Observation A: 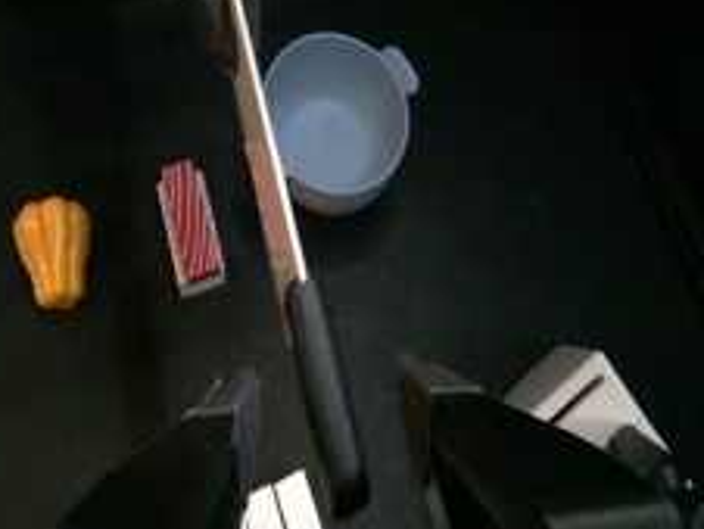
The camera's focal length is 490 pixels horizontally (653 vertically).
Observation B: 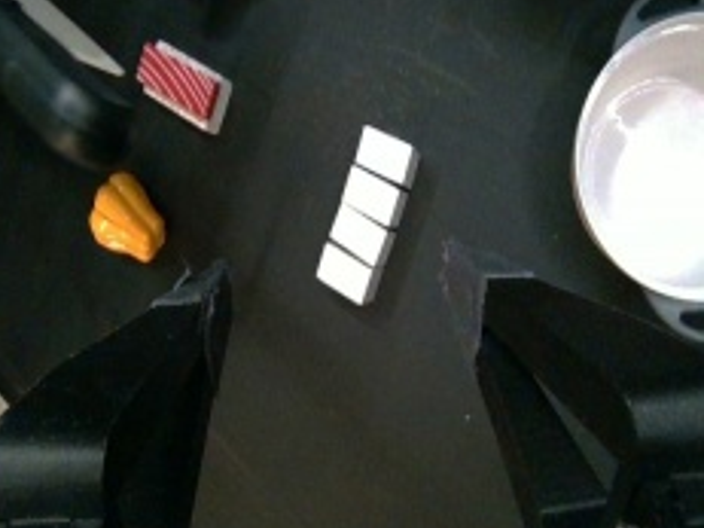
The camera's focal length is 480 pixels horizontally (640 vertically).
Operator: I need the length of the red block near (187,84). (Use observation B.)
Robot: ~96 millimeters
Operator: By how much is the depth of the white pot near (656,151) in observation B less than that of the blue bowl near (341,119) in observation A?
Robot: 195 millimeters
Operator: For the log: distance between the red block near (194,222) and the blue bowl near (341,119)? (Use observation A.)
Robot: ~184 millimeters
